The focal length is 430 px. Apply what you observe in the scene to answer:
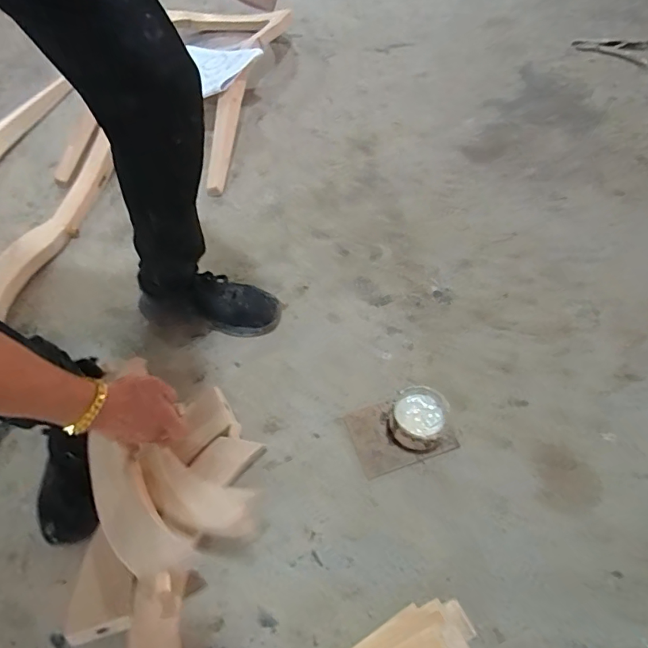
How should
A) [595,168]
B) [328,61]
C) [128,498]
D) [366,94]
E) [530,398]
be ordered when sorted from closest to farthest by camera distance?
[128,498] → [530,398] → [595,168] → [366,94] → [328,61]

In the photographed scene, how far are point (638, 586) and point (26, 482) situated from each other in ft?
2.737

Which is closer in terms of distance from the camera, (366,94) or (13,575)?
(13,575)

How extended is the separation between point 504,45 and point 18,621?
6.327 feet

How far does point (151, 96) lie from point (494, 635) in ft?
2.310

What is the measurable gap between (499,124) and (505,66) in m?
0.362

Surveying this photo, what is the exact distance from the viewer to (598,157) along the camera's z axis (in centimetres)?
102.6

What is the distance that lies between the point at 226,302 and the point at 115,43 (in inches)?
16.22

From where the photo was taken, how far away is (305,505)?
0.601m

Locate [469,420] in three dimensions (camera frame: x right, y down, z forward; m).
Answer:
(0.221, 0.147, 0.658)

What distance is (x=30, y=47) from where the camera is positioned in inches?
60.09

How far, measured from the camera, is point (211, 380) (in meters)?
0.730

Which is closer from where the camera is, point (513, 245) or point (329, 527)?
point (329, 527)

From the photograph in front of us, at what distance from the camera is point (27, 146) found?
114.6cm

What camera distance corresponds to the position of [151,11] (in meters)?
0.411

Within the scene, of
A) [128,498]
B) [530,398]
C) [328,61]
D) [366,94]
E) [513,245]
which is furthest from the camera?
[328,61]

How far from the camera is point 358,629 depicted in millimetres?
515

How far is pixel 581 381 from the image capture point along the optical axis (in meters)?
0.680

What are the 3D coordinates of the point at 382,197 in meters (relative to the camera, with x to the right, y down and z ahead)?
(0.132, -0.285, 0.981)

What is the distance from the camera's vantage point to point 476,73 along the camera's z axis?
4.461ft

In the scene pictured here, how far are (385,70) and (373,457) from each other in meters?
1.248

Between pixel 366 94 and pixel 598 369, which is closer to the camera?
pixel 598 369

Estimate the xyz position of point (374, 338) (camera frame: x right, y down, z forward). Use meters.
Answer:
(0.088, 0.026, 0.757)
